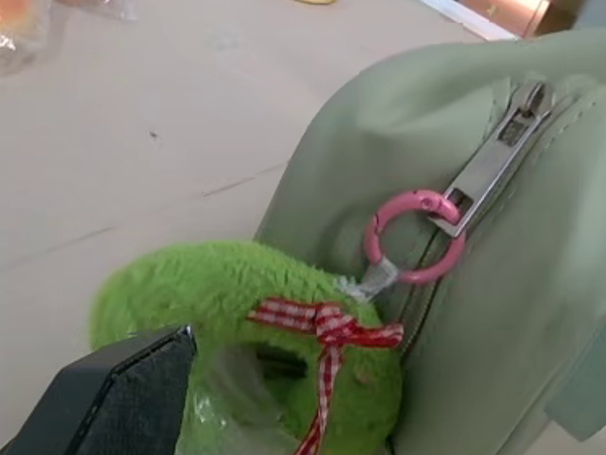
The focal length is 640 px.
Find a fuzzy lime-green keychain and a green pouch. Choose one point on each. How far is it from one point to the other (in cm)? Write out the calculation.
Fuzzy lime-green keychain: pixel (216, 288), depth ≈ 14.2 cm
Green pouch: pixel (515, 340), depth ≈ 13.9 cm
Offset in the image plane ≈ 6.6 cm
Depth offset = 14.2 - 13.9 = 0.3 cm
Straight-line distance = sqrt(offset in the image plane^2 + depth offset^2) = sqrt(6.6^2 + 0.3^2) = 6.6 cm
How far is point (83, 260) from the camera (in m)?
0.273
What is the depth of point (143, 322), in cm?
13.8
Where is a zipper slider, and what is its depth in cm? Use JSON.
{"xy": [494, 163], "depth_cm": 14.9}
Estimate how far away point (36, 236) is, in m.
0.275
